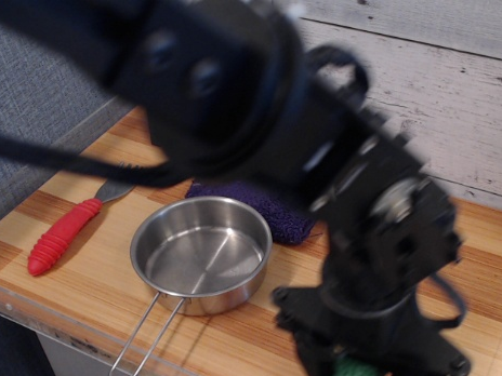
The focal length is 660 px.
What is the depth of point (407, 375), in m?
0.318
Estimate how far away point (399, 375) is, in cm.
32.2
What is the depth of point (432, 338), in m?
0.312
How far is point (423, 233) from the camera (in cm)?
23.9
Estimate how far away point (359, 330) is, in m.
0.301
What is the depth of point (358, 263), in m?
0.253
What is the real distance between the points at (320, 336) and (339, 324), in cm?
3.5
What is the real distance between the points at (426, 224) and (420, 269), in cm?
2.8
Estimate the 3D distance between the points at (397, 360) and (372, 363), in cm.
2.9
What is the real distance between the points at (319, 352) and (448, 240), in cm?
10.9
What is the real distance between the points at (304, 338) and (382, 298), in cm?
7.2
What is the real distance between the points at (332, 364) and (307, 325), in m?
0.047
